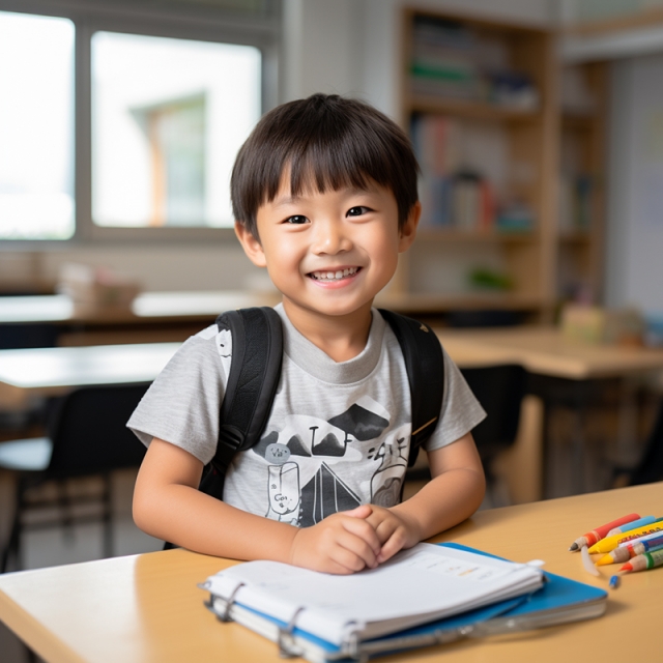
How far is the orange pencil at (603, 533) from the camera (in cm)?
92.3
